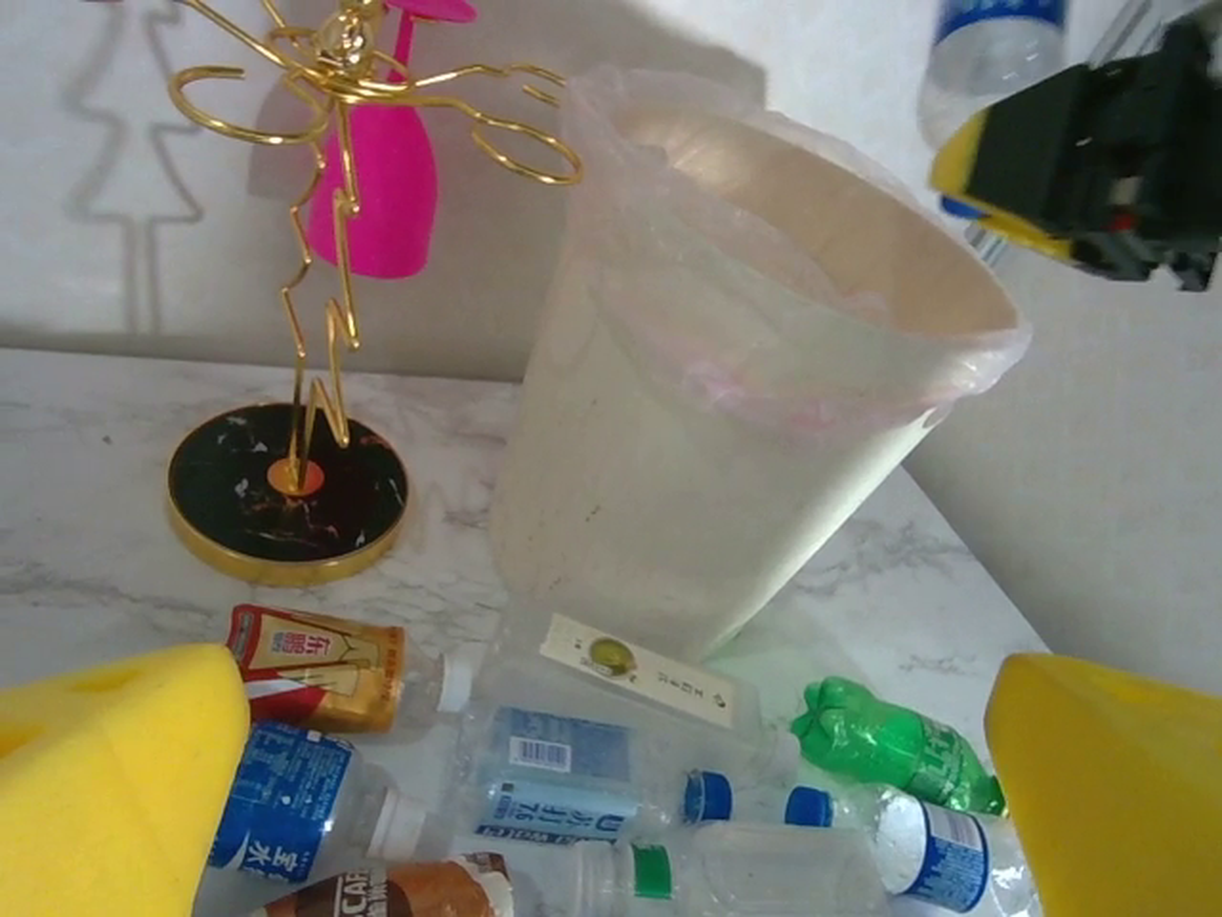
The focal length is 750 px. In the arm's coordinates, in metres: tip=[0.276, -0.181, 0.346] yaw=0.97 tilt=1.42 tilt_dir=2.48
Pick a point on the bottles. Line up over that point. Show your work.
Bottles: at (554, 774)
Where the gripper would land: below the image
Gap right in the image: about 0.072 m
Gap up in the image: about 0.139 m
Image right, in the arm's axes = (cos(yaw), sin(yaw)) = (cos(0.97), sin(0.97)) = (0.565, 0.825)
Image up, in the arm's axes = (-sin(yaw), cos(yaw)) = (-0.825, 0.565)
Move = gap right * image right + gap up * image up = 0.072 * (0.565, 0.825) + 0.139 * (-0.825, 0.565) = (-0.074, 0.138) m
Target = tip + move = (0.276, -0.181) + (-0.074, 0.138) = (0.202, -0.043) m
Length of the move = sqrt((-0.074)^2 + 0.138^2) = 0.157 m
Lined up before moving (within 0.02 m)? 0.157 >= 0.02, so no
